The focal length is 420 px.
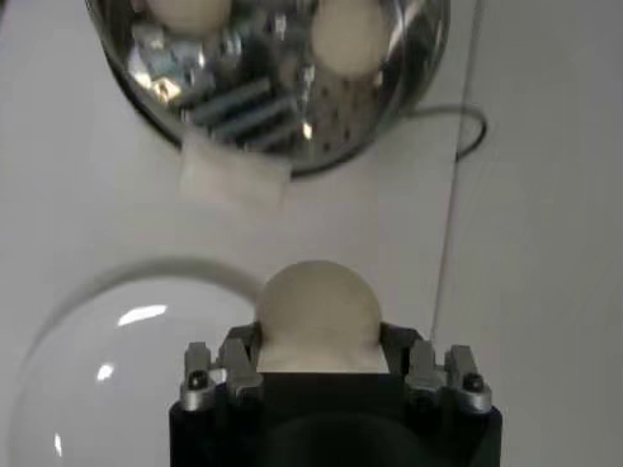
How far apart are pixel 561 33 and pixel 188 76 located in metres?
0.606

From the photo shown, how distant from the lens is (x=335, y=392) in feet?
0.505

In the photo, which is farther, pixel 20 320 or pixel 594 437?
pixel 594 437

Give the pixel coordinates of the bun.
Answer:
[319, 311]

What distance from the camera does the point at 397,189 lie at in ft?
1.856

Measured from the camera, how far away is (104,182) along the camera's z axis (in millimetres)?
474

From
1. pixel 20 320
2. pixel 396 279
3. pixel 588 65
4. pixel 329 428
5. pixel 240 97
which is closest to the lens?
pixel 329 428

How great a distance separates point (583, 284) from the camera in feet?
2.066

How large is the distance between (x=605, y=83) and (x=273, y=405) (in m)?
0.780

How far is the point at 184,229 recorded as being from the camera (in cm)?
49.2

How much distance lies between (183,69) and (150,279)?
0.229m

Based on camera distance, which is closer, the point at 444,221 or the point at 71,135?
the point at 71,135

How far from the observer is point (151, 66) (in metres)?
0.364

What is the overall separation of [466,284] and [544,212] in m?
0.173

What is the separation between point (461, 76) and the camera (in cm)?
60.7

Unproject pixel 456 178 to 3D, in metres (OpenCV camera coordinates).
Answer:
(0.203, -0.078, 0.590)

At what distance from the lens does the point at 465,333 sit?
572mm

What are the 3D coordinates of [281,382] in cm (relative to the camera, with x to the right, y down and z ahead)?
(-1.2, 5.7, 15.9)
